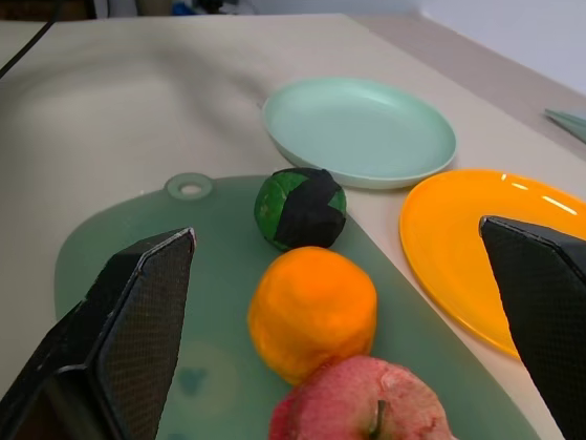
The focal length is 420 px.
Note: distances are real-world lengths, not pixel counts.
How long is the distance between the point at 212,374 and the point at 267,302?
58 mm

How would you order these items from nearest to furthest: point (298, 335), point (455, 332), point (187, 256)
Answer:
point (187, 256) < point (298, 335) < point (455, 332)

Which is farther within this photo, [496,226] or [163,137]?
[163,137]

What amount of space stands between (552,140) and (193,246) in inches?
20.58

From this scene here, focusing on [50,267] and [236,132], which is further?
[236,132]

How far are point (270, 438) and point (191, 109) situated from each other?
0.35 metres

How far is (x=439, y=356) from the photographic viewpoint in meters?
0.25

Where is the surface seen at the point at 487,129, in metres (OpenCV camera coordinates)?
(0.233, -0.108, 0.489)

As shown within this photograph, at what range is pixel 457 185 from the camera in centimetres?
37.2

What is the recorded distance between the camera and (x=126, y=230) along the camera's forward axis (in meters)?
0.30

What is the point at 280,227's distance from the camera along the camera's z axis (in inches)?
10.40

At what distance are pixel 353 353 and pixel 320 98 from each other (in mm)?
348

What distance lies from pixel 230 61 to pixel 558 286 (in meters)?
0.54

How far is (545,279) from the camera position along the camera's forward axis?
7.6 centimetres

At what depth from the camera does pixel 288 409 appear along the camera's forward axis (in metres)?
0.17

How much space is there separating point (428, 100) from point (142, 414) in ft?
1.76

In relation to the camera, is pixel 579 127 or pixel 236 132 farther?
pixel 579 127

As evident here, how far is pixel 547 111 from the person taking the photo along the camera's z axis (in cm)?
53.5

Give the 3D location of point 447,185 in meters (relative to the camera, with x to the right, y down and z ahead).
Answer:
(0.138, -0.031, 0.369)

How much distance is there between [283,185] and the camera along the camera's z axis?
0.27 metres

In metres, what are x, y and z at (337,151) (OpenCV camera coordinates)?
(0.043, -0.067, 0.405)

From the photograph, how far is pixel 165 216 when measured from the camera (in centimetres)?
31.1

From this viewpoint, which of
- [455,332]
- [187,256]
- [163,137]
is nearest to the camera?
[187,256]
